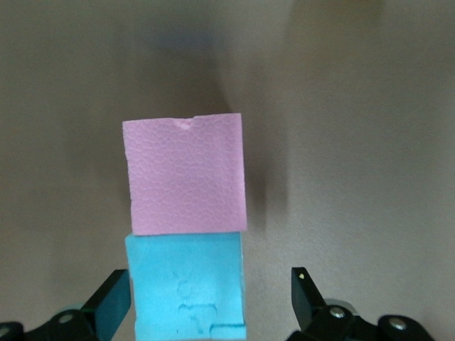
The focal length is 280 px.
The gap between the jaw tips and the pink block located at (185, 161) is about 7.0 centimeters.
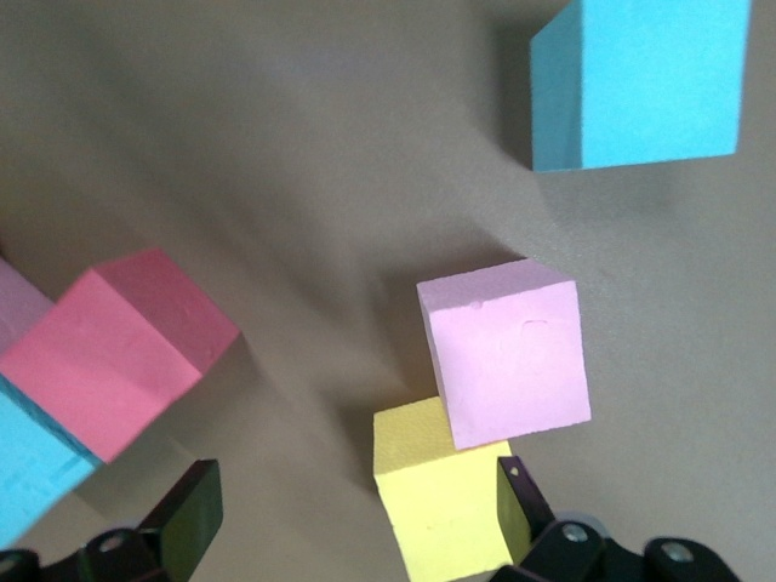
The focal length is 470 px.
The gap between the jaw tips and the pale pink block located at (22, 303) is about 18.4 centimeters.
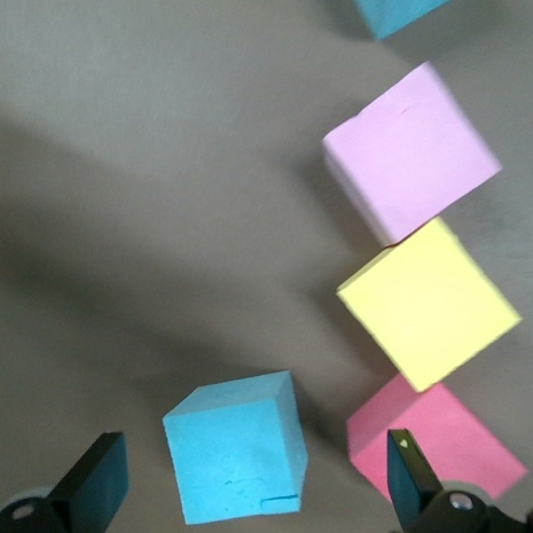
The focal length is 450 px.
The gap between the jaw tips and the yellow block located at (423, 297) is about 10.2 centimeters.
